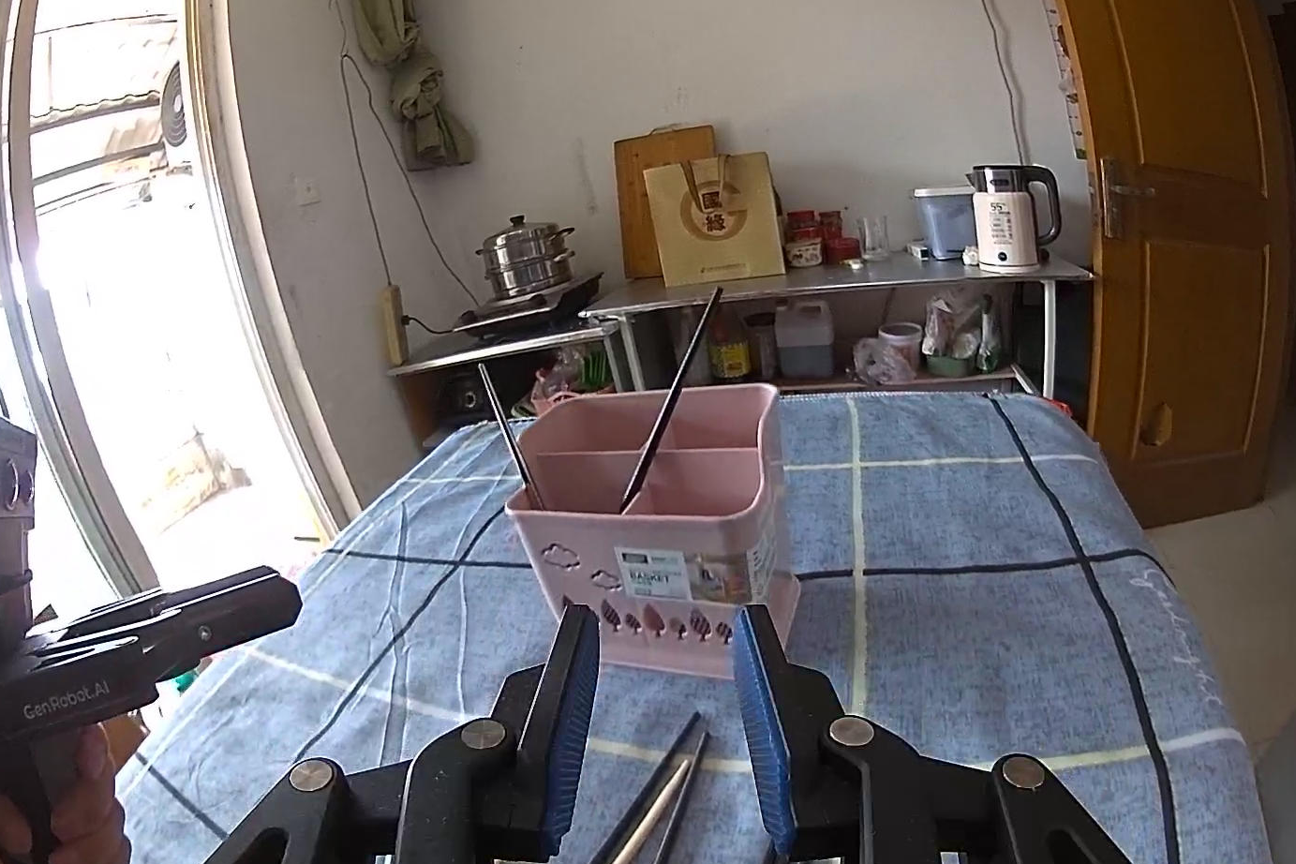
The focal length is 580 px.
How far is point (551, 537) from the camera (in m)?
0.32
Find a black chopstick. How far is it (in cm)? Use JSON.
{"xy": [656, 436], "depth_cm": 31.3}
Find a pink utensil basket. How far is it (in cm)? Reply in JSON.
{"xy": [666, 571], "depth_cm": 29.8}
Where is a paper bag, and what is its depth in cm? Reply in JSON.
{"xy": [713, 211], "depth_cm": 131.4}
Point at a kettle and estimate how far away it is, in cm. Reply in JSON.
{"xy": [1010, 241], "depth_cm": 98.0}
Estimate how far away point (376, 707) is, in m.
0.34
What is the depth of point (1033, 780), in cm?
6.1
